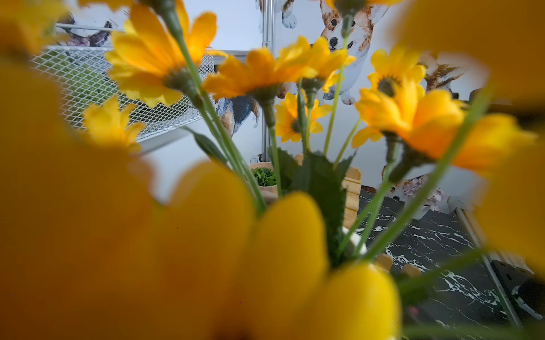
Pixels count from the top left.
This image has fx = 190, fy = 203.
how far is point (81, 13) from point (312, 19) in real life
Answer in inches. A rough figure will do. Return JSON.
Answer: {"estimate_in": 23}
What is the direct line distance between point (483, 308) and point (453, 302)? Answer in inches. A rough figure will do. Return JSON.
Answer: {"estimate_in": 2}
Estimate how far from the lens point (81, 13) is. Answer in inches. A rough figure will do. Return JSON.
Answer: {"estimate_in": 11}
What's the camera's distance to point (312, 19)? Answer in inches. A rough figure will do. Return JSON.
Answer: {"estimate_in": 24}
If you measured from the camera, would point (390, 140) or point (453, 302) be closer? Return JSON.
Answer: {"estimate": "point (390, 140)"}
